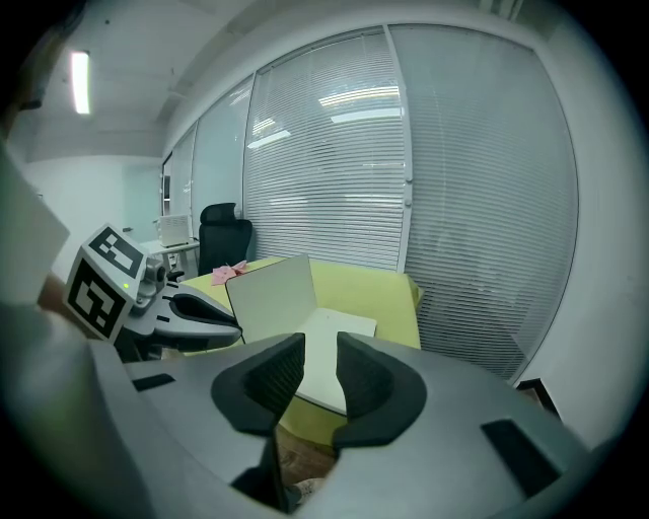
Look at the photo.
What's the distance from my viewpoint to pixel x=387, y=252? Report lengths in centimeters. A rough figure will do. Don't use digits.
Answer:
sixty-eight centimetres
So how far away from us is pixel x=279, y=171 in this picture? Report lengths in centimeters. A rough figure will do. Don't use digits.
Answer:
eighty-four centimetres
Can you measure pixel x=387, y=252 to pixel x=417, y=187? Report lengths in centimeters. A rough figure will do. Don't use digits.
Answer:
thirty-three centimetres
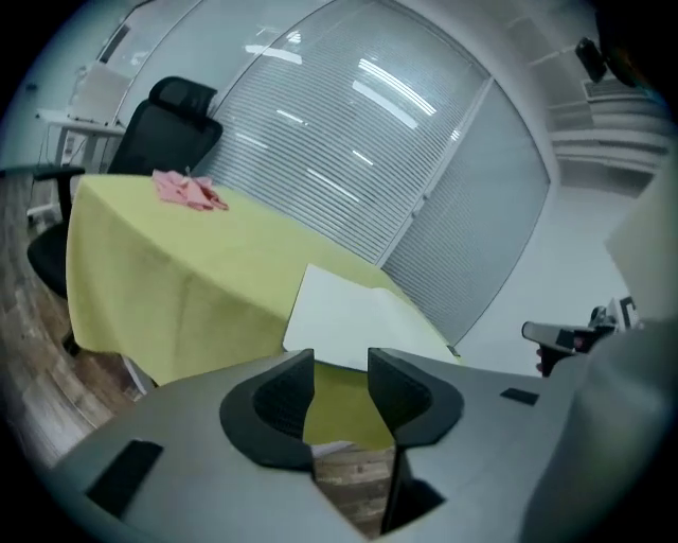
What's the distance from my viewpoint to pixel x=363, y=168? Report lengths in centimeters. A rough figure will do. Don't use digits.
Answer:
sixty-one centimetres
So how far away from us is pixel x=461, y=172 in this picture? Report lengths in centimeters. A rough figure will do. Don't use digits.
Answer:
sixty-five centimetres
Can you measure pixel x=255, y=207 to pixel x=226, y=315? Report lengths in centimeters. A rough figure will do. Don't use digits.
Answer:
forty-six centimetres
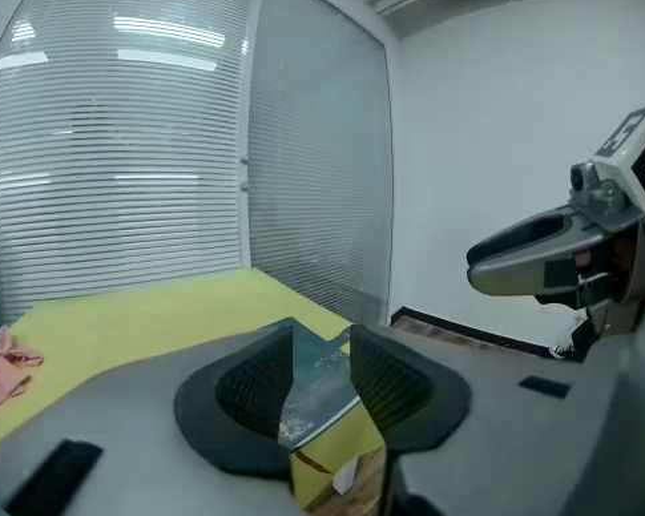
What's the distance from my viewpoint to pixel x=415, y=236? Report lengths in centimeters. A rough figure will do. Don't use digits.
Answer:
one hundred forty-one centimetres
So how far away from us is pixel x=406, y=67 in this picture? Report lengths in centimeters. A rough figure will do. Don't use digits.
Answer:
one hundred fourteen centimetres
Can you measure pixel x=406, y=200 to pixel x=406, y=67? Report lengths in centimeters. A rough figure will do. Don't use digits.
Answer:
one hundred seventeen centimetres
